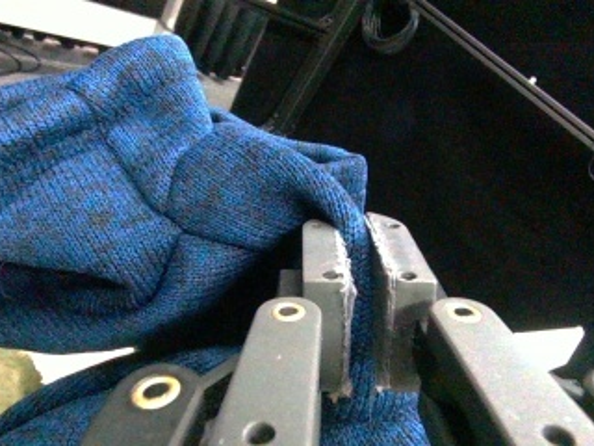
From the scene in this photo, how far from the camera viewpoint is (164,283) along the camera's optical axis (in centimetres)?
12.9

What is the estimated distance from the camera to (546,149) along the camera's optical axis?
123.6 cm

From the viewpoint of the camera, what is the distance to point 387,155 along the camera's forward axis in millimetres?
1588

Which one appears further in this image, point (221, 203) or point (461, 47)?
point (461, 47)

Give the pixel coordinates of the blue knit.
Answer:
[106, 196]

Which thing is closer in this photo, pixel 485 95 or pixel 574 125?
pixel 574 125

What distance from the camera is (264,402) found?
0.184 ft

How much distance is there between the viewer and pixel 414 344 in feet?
0.285

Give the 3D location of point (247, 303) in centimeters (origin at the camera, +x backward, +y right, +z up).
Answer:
(-14.5, -1.7, -2.9)

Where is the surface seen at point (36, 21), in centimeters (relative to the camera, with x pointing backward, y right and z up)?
(-152.5, -96.2, 74.5)

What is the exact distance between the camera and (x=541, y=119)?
123.0 centimetres

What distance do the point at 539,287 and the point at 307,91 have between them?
3.805ft

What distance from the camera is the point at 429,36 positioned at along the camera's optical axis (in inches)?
56.17

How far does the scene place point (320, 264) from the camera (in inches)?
3.58

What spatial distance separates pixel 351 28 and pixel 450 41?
405 millimetres

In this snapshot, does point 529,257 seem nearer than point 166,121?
No

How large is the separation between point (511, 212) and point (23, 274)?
1455mm

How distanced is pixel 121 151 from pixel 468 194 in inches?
56.75
